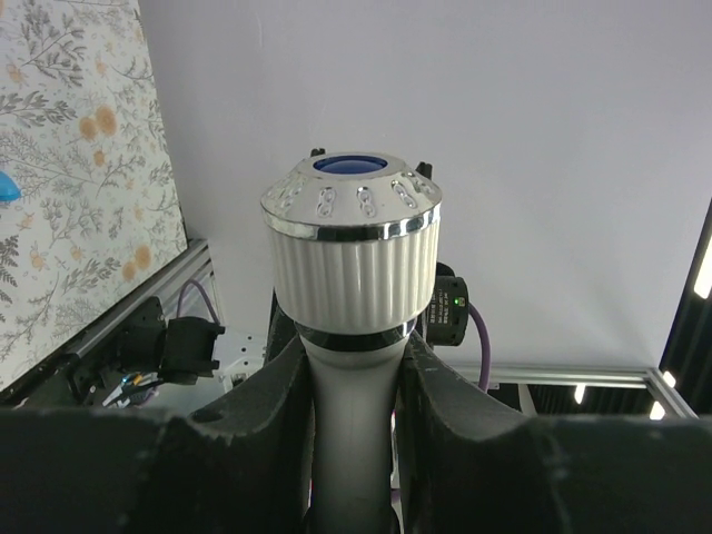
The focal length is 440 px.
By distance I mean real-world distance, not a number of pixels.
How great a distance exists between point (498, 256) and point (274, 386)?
79.5 cm

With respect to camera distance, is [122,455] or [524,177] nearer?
[122,455]

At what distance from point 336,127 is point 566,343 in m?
0.634

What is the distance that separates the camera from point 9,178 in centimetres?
42.1

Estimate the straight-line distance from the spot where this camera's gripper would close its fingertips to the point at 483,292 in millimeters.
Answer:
760

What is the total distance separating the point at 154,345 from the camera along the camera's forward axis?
593mm

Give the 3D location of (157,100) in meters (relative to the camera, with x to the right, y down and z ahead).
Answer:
(-0.333, -0.272, 0.701)

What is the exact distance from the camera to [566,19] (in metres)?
0.651

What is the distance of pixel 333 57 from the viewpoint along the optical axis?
0.708 m

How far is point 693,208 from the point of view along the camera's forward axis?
75.6 cm

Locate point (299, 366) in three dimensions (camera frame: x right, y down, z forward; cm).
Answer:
(-1.5, 2.3, 10.4)

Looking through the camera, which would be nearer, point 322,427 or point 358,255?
point 358,255

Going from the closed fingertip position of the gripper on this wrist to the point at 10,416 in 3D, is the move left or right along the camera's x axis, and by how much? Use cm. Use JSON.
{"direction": "left", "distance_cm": 2.5}

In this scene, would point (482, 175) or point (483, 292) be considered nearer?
point (482, 175)

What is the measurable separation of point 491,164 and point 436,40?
0.221m

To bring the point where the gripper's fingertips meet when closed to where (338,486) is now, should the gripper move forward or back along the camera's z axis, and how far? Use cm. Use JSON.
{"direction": "back", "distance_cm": 4.2}

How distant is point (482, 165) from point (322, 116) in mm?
291

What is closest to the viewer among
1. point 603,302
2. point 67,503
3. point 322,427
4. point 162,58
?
point 67,503

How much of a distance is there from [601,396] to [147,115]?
336.0 cm

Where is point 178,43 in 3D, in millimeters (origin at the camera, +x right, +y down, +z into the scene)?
(-305, -371, 714)

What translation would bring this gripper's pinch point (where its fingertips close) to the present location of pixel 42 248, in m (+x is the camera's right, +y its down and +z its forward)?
(-0.357, -0.042, 0.335)

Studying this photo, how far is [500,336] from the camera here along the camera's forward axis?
911 mm

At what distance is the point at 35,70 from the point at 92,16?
138mm

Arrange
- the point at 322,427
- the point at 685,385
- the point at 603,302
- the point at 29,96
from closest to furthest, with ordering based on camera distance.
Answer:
the point at 322,427 → the point at 29,96 → the point at 603,302 → the point at 685,385

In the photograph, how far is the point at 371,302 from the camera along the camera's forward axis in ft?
0.300

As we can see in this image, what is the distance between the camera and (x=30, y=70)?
465mm

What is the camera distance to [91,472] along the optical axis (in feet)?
0.099
